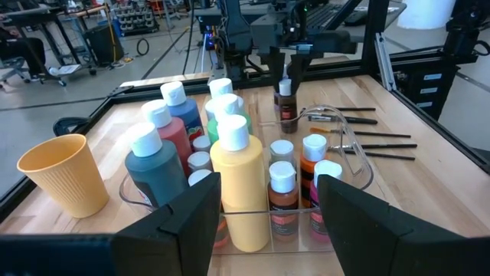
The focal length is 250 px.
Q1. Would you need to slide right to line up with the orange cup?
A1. No.

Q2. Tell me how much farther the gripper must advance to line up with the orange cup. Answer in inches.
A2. Roughly 7.1 inches.

